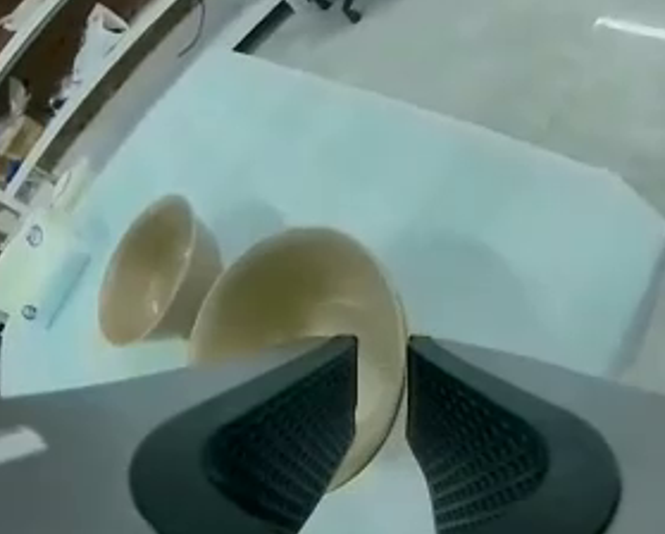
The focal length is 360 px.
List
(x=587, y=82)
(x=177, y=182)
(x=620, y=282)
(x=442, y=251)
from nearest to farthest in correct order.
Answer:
(x=620, y=282), (x=442, y=251), (x=177, y=182), (x=587, y=82)

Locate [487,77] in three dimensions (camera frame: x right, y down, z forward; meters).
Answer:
(0.497, -0.593, 0.972)

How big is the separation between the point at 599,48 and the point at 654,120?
32.2cm

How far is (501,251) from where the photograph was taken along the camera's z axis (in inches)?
6.78

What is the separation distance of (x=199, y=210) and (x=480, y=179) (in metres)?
0.258

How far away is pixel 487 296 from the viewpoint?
0.171m

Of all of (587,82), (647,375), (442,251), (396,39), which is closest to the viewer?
(442,251)

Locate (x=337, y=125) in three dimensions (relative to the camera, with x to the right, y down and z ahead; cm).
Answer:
(0.2, -11.2, 27.2)

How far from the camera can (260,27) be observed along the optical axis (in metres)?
2.024

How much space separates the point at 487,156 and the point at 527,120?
87.4 centimetres

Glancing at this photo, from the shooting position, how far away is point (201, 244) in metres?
0.237

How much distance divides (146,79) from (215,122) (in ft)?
7.822

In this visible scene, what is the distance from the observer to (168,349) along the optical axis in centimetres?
29.0

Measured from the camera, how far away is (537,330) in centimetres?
15.3

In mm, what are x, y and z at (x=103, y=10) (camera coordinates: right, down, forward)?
(-1276, -1247, 1448)

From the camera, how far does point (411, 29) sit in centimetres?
124.0

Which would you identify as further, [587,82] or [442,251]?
[587,82]

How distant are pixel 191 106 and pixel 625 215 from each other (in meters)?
0.491

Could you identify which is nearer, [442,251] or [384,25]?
[442,251]

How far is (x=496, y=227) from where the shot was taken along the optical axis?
177 mm

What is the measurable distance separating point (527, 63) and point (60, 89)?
2.294m

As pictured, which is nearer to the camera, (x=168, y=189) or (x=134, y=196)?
(x=168, y=189)

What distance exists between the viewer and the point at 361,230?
226 mm
